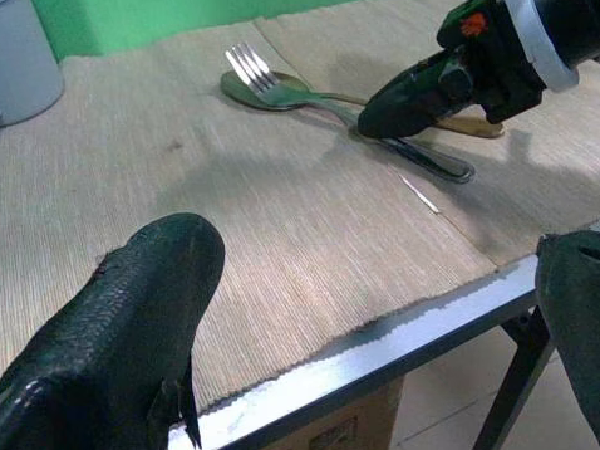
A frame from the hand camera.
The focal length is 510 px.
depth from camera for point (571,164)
~29.6 centimetres
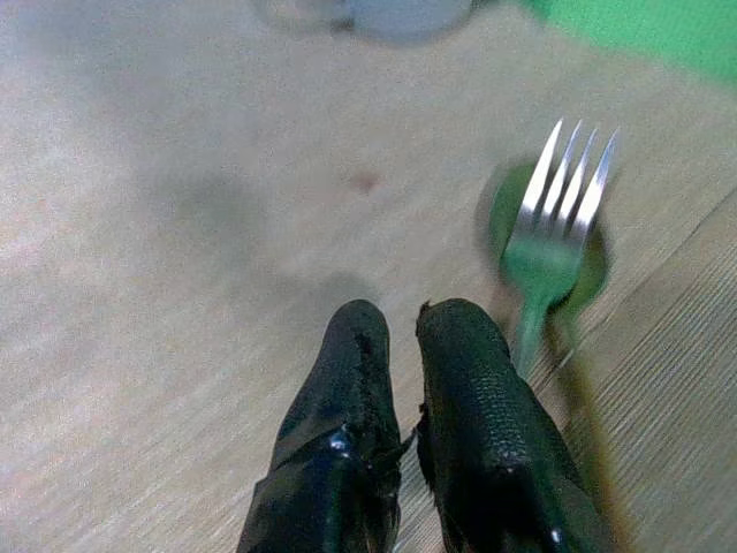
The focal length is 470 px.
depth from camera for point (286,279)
~16.8 centimetres
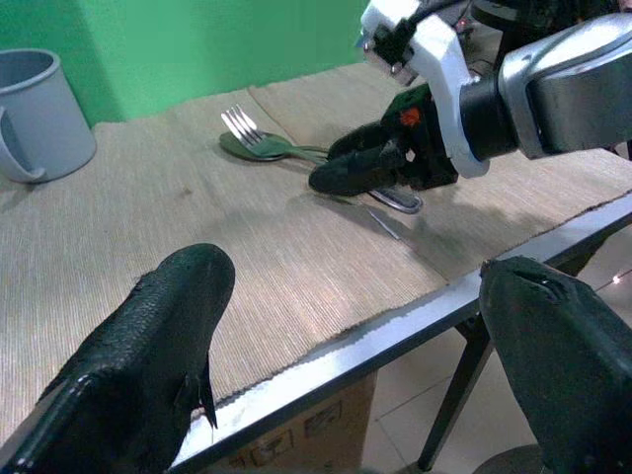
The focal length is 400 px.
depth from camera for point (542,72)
~18.5 centimetres
